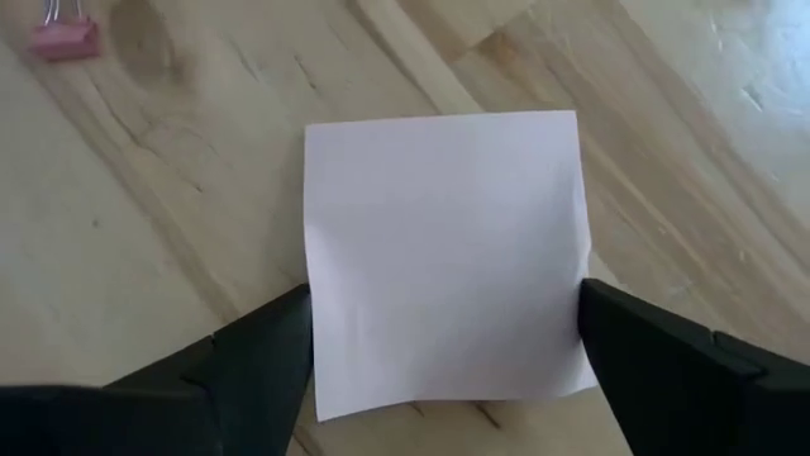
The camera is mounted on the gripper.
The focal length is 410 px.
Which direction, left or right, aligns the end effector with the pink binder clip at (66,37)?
Left
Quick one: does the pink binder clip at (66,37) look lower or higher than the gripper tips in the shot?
Higher
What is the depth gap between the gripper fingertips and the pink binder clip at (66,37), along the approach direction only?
0.028 m
